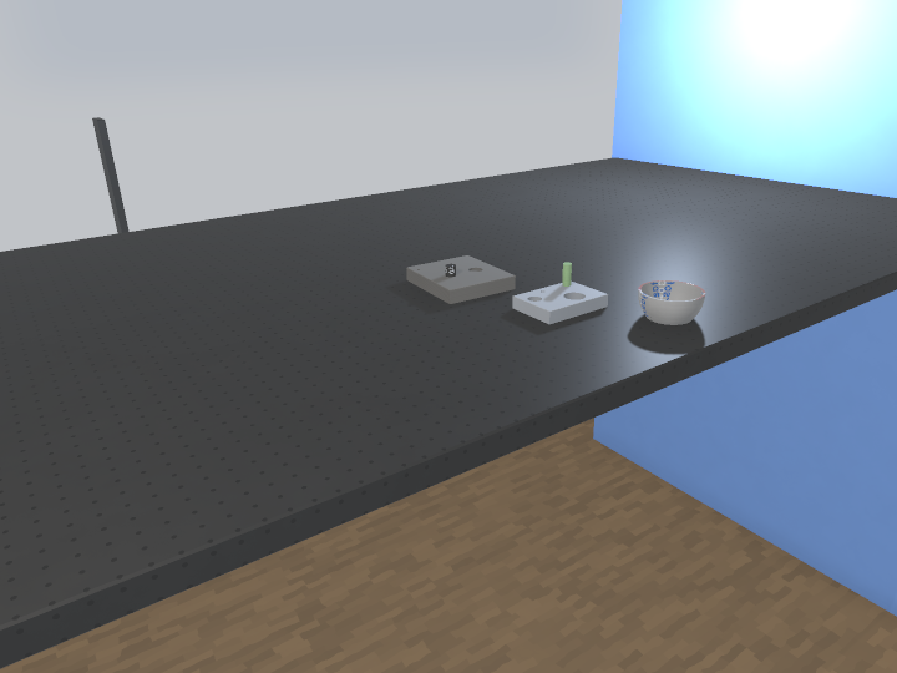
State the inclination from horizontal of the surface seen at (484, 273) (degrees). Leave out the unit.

2

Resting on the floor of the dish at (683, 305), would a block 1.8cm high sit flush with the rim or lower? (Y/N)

Y

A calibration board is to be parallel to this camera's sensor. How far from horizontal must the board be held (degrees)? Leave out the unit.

67

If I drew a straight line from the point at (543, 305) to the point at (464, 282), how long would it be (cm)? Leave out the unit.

12.7

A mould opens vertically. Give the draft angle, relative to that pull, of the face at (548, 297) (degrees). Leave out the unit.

89

